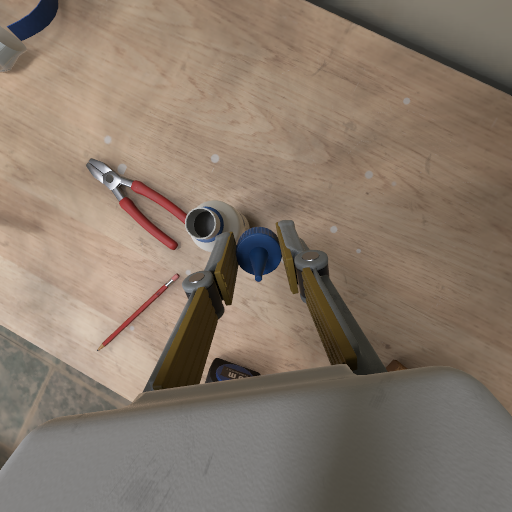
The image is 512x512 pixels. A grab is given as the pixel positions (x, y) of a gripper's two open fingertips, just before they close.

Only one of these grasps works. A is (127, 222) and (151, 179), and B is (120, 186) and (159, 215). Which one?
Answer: A

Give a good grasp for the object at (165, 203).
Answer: [[125, 219], [153, 179]]

